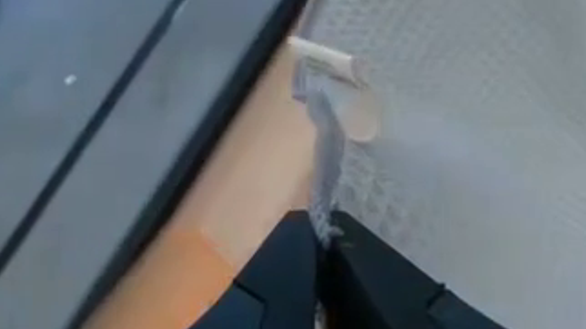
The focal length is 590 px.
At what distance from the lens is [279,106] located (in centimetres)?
54.2

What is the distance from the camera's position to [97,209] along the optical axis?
5.925 feet

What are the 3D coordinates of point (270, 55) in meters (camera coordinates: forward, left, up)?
(0.577, 0.023, 0.107)

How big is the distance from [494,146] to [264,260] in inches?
3.25

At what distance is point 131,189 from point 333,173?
173.6cm

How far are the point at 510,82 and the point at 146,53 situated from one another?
2.054m

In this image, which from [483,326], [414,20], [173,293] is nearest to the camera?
[483,326]

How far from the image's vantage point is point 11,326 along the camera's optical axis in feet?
5.602

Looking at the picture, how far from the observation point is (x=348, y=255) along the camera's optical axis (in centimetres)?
8.6

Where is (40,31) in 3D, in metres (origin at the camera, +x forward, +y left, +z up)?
(2.399, 1.057, 0.556)

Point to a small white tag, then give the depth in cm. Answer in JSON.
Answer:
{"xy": [321, 51], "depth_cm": 12.5}

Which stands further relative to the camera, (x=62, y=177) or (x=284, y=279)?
(x=62, y=177)

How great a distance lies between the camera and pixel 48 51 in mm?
2308

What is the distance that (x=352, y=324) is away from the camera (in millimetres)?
82

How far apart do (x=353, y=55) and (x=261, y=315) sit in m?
0.074

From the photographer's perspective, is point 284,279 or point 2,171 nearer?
point 284,279

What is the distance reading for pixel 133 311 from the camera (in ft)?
1.590

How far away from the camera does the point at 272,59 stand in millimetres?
574
